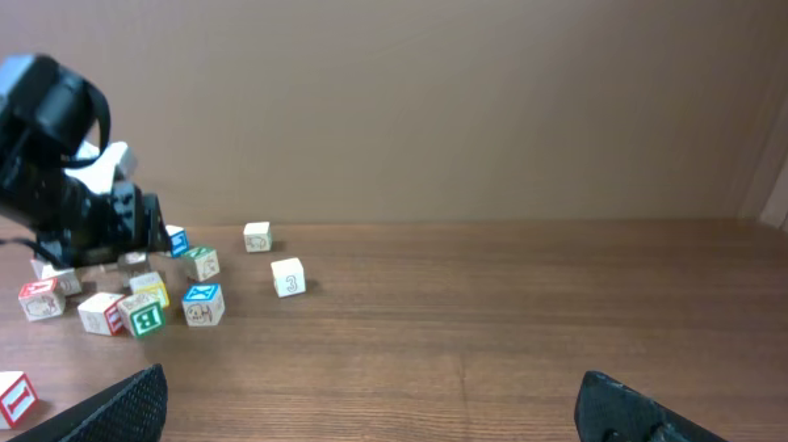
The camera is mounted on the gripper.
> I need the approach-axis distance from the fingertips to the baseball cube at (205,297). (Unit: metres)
Approximately 0.276 meters.
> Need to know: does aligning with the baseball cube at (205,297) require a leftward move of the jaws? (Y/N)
Y.
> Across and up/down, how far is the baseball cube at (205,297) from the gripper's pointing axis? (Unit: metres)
0.163 meters to the left, 0.154 meters down.
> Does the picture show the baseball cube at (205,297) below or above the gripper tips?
Above.
